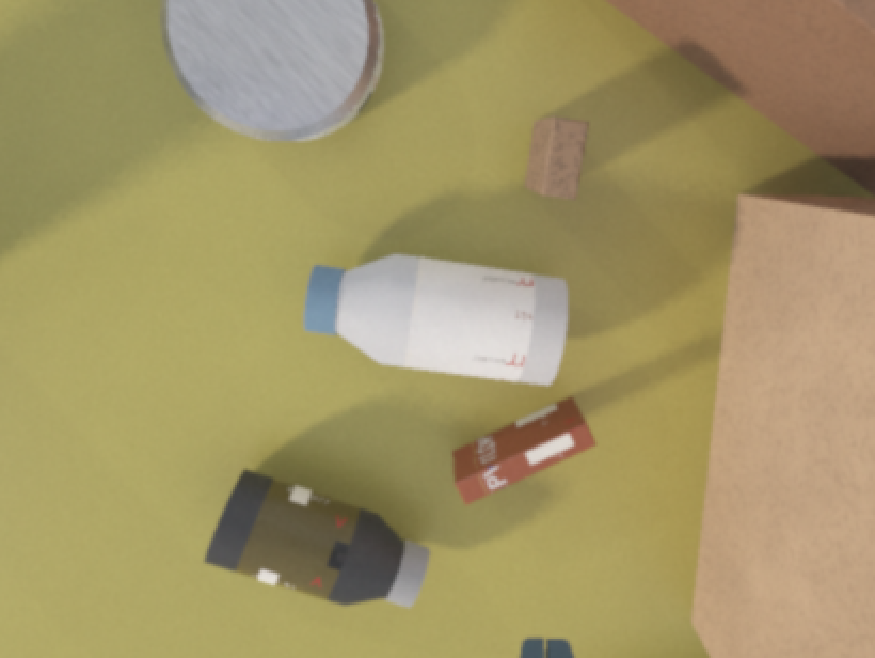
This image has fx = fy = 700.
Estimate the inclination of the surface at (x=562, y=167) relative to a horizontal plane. approx. 0 deg
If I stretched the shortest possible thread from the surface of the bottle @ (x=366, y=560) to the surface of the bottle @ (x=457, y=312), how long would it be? approx. 8cm
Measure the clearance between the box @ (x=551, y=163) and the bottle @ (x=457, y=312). approx. 4cm
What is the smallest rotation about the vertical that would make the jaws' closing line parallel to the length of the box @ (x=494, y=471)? approx. 25 deg
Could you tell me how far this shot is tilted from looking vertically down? approx. 15 deg
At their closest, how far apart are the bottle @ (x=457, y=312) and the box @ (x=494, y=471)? approx. 2cm
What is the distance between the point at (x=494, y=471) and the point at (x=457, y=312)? approx. 8cm
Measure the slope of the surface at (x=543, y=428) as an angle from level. approx. 90 deg
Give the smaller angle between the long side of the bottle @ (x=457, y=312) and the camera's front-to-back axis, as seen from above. approx. 81 deg
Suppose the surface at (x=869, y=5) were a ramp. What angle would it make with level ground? approx. 0 deg
